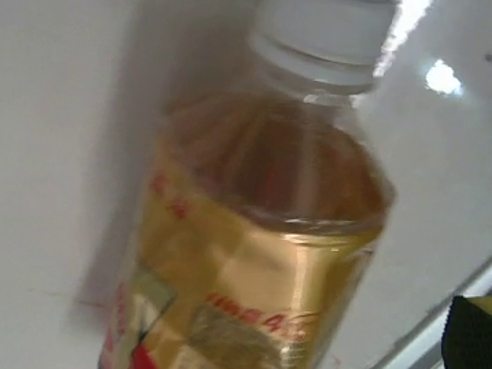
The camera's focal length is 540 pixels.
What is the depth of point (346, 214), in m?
0.124
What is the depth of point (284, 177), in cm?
12.5
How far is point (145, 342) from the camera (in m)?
0.152
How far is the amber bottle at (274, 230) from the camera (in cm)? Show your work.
True size ≈ 5.8 cm
Endpoints: (143, 195), (371, 256)
Apparent size = √((371 − 143)² + (256 − 195)²) = 236 px
Distance from the camera = focal length × true size ÷ apparent size = 540 × 5.8 ÷ 236 = 13.3 cm
